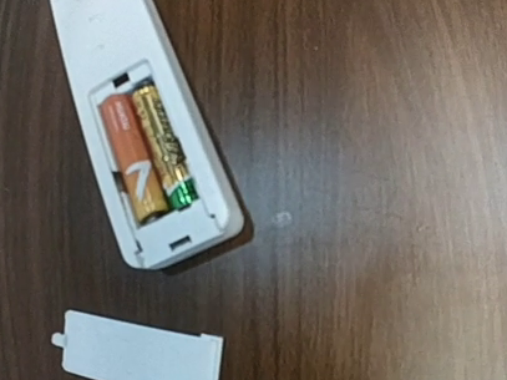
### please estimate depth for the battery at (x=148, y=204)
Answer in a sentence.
In this image, the depth of the battery at (x=148, y=204) is roughly 12.1 cm.

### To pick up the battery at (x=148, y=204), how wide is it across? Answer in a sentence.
From the image, the width of the battery at (x=148, y=204) is estimated at 1.1 cm.

